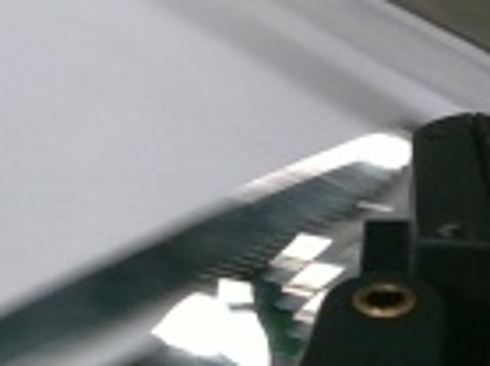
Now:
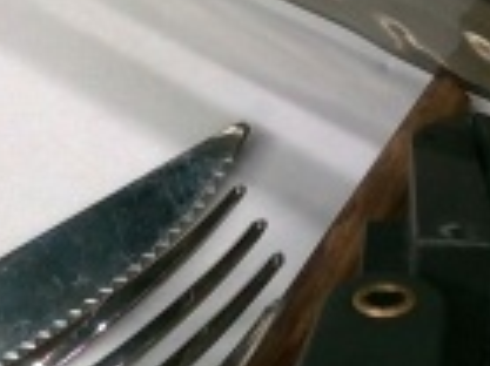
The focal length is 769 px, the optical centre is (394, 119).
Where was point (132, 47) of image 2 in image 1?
[318, 49]
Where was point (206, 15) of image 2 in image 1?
[370, 30]
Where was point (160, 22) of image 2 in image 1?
[338, 33]
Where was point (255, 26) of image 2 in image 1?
[405, 40]
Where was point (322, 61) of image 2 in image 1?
[453, 66]
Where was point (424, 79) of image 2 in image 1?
out of view
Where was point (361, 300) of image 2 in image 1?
on the gripper
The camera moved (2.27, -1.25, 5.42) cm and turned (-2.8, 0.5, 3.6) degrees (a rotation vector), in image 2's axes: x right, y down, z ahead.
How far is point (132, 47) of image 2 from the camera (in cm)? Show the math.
Match in image 1: (318, 49)
Lens distortion: small
Without the rotation = (318, 49) rotated by (2.8, -0.5, -3.6) degrees = (305, 16)
Shift in x = 305 - 132 = 173 px
Pixels from centre = 305 - 394 = -89 px
Depth = (focal length * move right - pixels from centre * move ahead) / shift = (769 * 2.27 - (-89) * 5.42) / 173 = (1745.63 - (-482.38)) / 173 = 2228.01 / 173 = 12.9 cm
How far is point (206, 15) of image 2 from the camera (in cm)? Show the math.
Match in image 1: (370, 30)
Lens distortion: small
Without the rotation = (370, 30) rotated by (2.8, -0.5, -3.6) degrees = (356, -6)
Shift in x = 356 - 206 = 150 px
Pixels from centre = 356 - 394 = -38 px
Depth = (focal length * move right - pixels from centre * move ahead) / shift = (769 * 2.27 - (-38) * 5.42) / 150 = (1745.63 - (-205.96)) / 150 = 1951.59 / 150 = 13.0 cm
